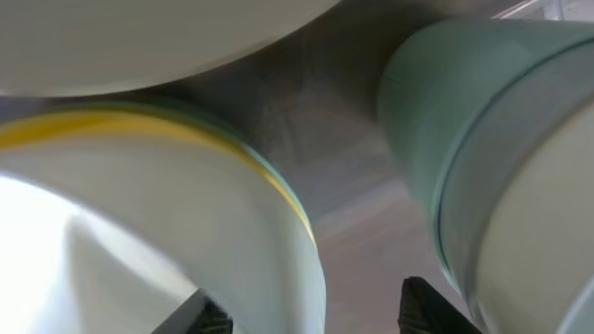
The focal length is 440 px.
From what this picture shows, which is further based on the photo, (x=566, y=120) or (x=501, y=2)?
(x=501, y=2)

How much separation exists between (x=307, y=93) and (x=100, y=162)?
0.317ft

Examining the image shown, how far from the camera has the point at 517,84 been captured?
8.2 centimetres

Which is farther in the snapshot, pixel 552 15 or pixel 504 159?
pixel 552 15

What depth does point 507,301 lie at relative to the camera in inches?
2.84

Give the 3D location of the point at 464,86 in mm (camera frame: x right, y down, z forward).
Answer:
(39, -19, 99)

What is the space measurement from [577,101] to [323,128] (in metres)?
0.120

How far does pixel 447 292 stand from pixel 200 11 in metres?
0.196

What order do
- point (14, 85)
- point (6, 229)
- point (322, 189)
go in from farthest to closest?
1. point (322, 189)
2. point (6, 229)
3. point (14, 85)

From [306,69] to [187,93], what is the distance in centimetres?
4.7

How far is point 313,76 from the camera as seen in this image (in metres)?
0.173

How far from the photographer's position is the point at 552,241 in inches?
2.52

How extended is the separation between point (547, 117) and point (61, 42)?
0.336 ft

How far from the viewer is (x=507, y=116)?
0.079 m

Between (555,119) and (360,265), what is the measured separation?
159 millimetres

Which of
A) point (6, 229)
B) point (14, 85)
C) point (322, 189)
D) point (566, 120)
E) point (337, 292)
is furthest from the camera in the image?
point (337, 292)

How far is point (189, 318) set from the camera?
76 mm

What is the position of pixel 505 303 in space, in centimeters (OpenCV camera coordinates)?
(3.5, 2.3, 7.3)

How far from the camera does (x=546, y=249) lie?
65mm

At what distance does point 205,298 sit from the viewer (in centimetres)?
8.4

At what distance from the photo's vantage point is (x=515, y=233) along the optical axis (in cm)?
7.0

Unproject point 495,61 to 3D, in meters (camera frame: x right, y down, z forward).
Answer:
(0.045, -0.024, 0.095)

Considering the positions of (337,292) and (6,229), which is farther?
(337,292)
